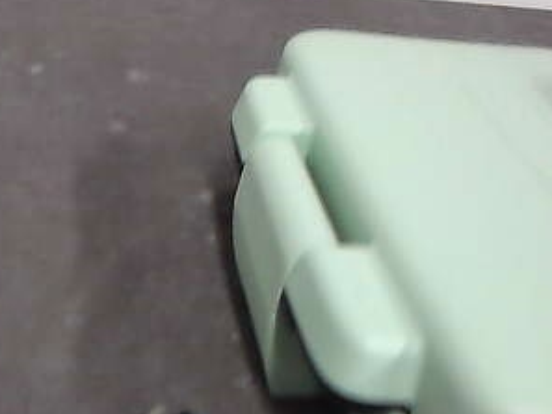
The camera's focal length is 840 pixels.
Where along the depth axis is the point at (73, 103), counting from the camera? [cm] 48.5 cm from the camera.
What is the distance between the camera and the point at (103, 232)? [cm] Around 38.5 cm.
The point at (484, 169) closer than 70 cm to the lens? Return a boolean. true
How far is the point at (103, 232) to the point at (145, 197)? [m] Estimated: 0.039 m.
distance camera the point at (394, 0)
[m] Its depth is about 0.733 m.
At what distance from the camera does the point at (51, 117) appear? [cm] The camera is 46.5 cm from the point at (51, 117).
